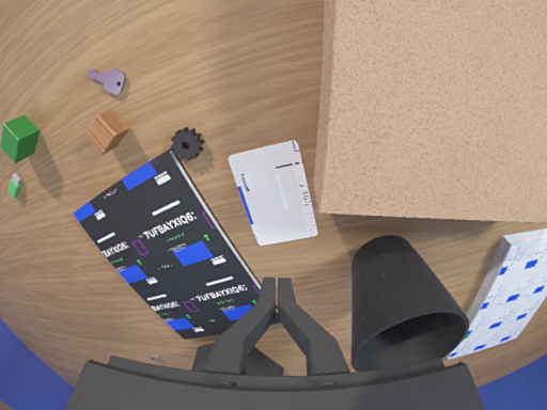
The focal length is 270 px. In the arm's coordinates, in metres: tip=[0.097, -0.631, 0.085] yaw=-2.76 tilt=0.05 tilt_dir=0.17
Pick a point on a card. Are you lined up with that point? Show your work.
Card: at (275, 192)
Spot straight below the gripper: (283, 196)
Error right in the picture ≈ -0.007 m
Error up in the picture ≈ 0.004 m
Picture right, in the arm's axes = (cos(yaw), sin(yaw)) = (cos(-2.76), sin(-2.76)) = (-0.928, -0.372)
Picture up, in the arm's axes = (-sin(yaw), cos(yaw)) = (0.372, -0.928)
Move = error right · picture right + error up · picture up = -0.007 · (-0.928, -0.372) + 0.004 · (0.372, -0.928) = (0.008, -0.001) m
New position = tip + move = (0.097, -0.631) + (0.008, -0.001) = (0.105, -0.632) m
Distance to move = √(0.008² + (-0.001)²) = 0.008 m
Lined up (within 0.02 m)? 0.008 < 0.02, so yes
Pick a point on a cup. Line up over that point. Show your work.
Cup: at (395, 299)
Spot straight below the gripper: (283, 196)
Error right in the picture ≈ 0.076 m
Error up in the picture ≈ -0.031 m
Picture right, in the arm's axes = (cos(yaw), sin(yaw)) = (cos(-2.76), sin(-2.76)) = (-0.928, -0.372)
Picture up, in the arm's axes = (-sin(yaw), cos(yaw)) = (0.372, -0.928)
Move = error right · picture right + error up · picture up = 0.076 · (-0.928, -0.372) + (-0.031) · (0.372, -0.928) = (-0.082, 0.000) m
New position = tip + move = (0.097, -0.631) + (-0.082, 0.000) = (0.015, -0.631) m
Distance to move = √((-0.082)² + 0.000²) = 0.082 m
Lined up before moving (within 0.02 m)? 0.082 ≥ 0.02, so no
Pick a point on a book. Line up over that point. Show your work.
Book: at (172, 249)
Spot straight below the gripper: (283, 196)
Error right in the picture ≈ -0.102 m
Error up in the picture ≈ -0.053 m
Picture right, in the arm's axes = (cos(yaw), sin(yaw)) = (cos(-2.76), sin(-2.76)) = (-0.928, -0.372)
Picture up, in the arm's axes = (-sin(yaw), cos(yaw)) = (0.372, -0.928)
Move = error right · picture right + error up · picture up = -0.102 · (-0.928, -0.372) + (-0.053) · (0.372, -0.928) = (0.075, 0.087) m
New position = tip + move = (0.097, -0.631) + (0.075, 0.087) = (0.172, -0.544) m
Distance to move = √(0.075² + 0.087²) = 0.115 m
Lined up before moving (within 0.02 m)? 0.115 ≥ 0.02, so no
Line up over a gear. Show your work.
Gear: at (182, 145)
Spot straight below the gripper: (283, 196)
Error right in the picture ≈ -0.076 m
Error up in the picture ≈ 0.044 m
Picture right, in the arm's axes = (cos(yaw), sin(yaw)) = (cos(-2.76), sin(-2.76)) = (-0.928, -0.372)
Picture up, in the arm's axes = (-sin(yaw), cos(yaw)) = (0.372, -0.928)
Move = error right · picture right + error up · picture up = -0.076 · (-0.928, -0.372) + 0.044 · (0.372, -0.928) = (0.087, -0.013) m
New position = tip + move = (0.097, -0.631) + (0.087, -0.013) = (0.184, -0.644) m
Distance to move = √(0.087² + (-0.013)²) = 0.088 m
Lined up before moving (within 0.02 m)? 0.088 ≥ 0.02, so no
